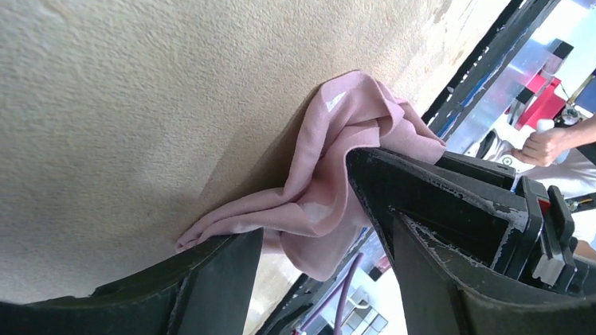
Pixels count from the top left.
From the fingertips, the distance to the pink cloth at (308, 212) comes to 18 millimetres.
